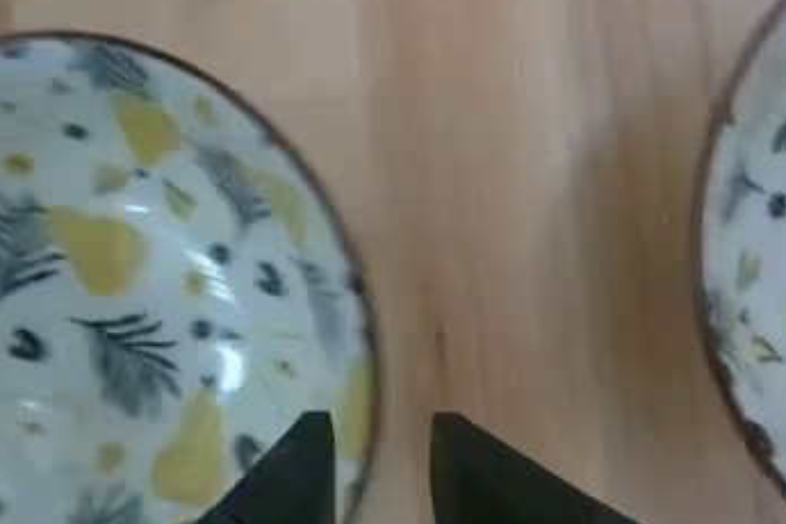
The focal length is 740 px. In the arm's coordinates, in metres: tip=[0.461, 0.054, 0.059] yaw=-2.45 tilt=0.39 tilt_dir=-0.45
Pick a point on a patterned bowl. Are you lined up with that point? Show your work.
Patterned bowl: at (62, 308)
Spot straight below the gripper: (403, 384)
Offset right in the picture: about -0.081 m
Offset up in the picture: about 0.018 m
Picture right, in the arm's axes = (cos(yaw), sin(yaw)) = (cos(-2.45), sin(-2.45)) = (-0.770, -0.638)
Picture up, in the arm's axes = (-sin(yaw), cos(yaw)) = (0.638, -0.770)
Move = offset right * picture right + offset up * picture up = -0.081 * (-0.770, -0.638) + 0.018 * (0.638, -0.770) = (0.074, 0.038) m
New position = tip + move = (0.461, 0.054) + (0.074, 0.038) = (0.535, 0.092) m
Length of the move = sqrt(0.074^2 + 0.038^2) = 0.083 m
Lined up (within 0.02 m)? 0.083 >= 0.02, so no
